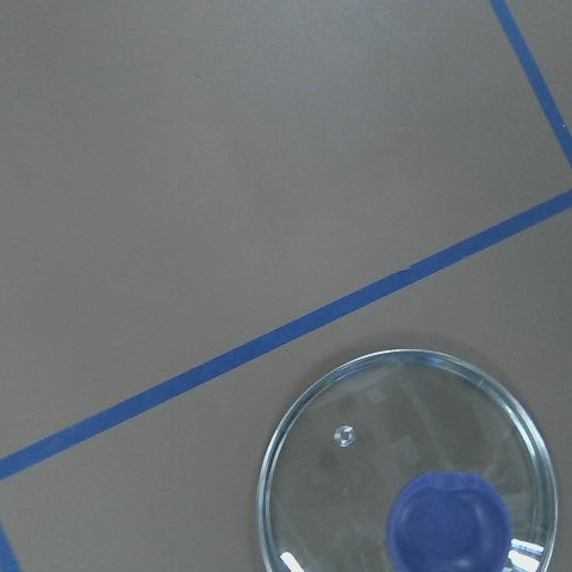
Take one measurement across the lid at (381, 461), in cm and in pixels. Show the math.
Real size ≈ 17.2 cm
Edges: (265, 461), (548, 461)
Apparent size = 548 - 265 = 283 px
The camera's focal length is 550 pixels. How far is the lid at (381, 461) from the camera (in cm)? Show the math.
Distance from the camera = focal length × real size / apparent size = 550 × 17.2 / 283 = 33.4 cm
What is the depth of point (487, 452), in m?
0.33
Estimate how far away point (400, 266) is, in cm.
33.2
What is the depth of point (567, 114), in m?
0.35
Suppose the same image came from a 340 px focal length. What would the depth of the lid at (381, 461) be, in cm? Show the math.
Distance from the camera = focal length × real size / apparent size = 340 × 17.2 / 283 = 20.7 cm
